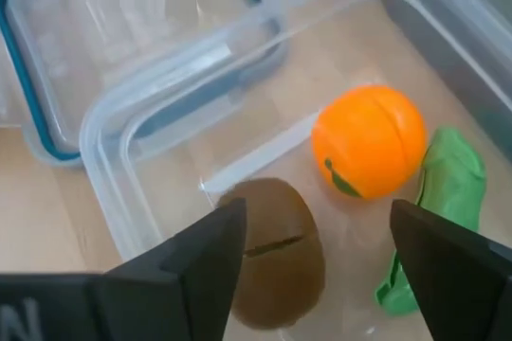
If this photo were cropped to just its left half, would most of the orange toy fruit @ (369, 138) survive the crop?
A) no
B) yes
A

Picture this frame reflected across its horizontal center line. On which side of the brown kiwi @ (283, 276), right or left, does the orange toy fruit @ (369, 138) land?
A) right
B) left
A

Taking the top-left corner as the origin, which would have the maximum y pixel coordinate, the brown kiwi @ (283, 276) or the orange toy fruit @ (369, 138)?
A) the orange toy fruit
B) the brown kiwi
B

